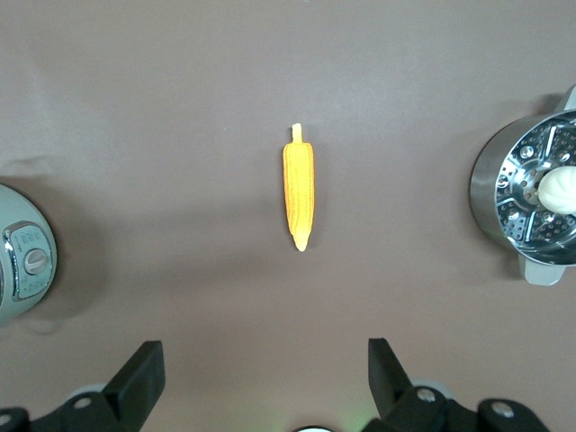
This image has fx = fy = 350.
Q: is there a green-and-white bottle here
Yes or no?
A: no
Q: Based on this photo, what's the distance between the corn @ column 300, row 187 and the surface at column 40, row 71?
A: Estimated: 46.5 cm.
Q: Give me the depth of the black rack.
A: I can't answer that: there isn't a black rack in the photo.
